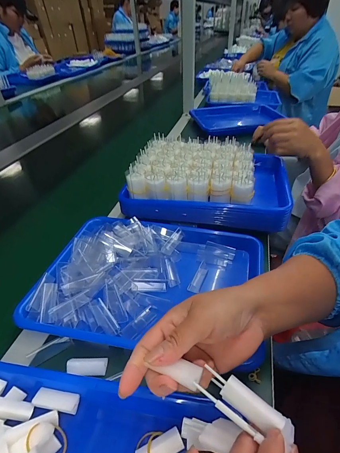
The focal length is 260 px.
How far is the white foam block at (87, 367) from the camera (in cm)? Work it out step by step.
Opposite edges: (66, 367), (107, 367)
Actual size: about 5.0 cm
Size in pixels = 107 - 66 = 41 px
Depth = focal length * actual size / size in pixels = 260 * 5.0 / 41 = 31.7 cm
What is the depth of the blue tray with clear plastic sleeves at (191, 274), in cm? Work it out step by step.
Opposite edges: (14, 310), (263, 358)
Actual size: about 40.5 cm
Size in pixels = sqrt((263 - 14)^2 + (358 - 310)^2) = 254 px
Depth = focal length * actual size / size in pixels = 260 * 40.5 / 254 = 41.5 cm
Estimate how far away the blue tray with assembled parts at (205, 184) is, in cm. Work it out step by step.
Opposite edges: (125, 175), (291, 193)
Actual size: about 36.2 cm
Size in pixels = sqrt((291 - 125)^2 + (193 - 175)^2) = 167 px
Depth = focal length * actual size / size in pixels = 260 * 36.2 / 167 = 56.4 cm
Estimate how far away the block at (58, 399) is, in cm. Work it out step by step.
Opposite edges: (34, 396), (78, 405)
Actual size: about 4.9 cm
Size in pixels = sqrt((78 - 34)^2 + (405 - 396)^2) = 45 px
Depth = focal length * actual size / size in pixels = 260 * 4.9 / 45 = 28.3 cm
